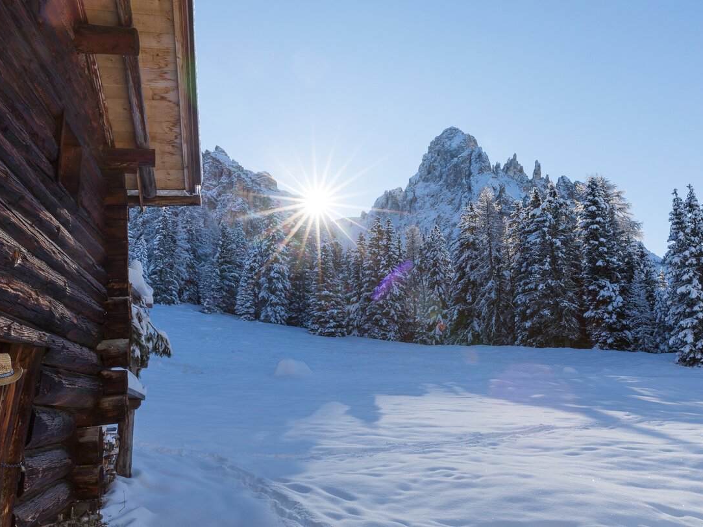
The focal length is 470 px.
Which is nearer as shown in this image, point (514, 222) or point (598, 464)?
point (598, 464)

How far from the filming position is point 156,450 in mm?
8404

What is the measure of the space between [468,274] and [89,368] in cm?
3401

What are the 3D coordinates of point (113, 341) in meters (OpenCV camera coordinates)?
(-2.60, 0.86, 5.25)

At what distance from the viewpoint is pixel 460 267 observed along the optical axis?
122 ft

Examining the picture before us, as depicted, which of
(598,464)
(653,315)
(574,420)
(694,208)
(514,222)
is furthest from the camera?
(514,222)

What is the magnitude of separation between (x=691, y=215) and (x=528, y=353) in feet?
34.6

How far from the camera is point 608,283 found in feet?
91.9

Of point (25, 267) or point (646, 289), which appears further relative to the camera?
point (646, 289)

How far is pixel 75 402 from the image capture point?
437 cm

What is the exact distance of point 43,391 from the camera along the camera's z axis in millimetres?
3655

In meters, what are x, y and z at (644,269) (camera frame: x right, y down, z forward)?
(21.33, 0.45, 33.29)

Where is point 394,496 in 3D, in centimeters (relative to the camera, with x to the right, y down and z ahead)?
(57, 303, 610)

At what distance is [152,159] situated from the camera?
5.55 metres

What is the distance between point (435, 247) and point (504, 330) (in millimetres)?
9974

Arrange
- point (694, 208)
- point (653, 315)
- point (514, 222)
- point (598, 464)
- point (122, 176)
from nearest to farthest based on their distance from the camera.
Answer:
point (122, 176) → point (598, 464) → point (694, 208) → point (653, 315) → point (514, 222)

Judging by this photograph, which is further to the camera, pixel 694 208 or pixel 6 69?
pixel 694 208

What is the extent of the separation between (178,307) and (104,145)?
4162cm

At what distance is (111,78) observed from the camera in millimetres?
5095

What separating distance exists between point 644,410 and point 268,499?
35.2 feet

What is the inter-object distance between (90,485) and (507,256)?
35.8 metres

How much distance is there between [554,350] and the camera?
85.2 feet

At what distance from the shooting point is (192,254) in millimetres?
56648
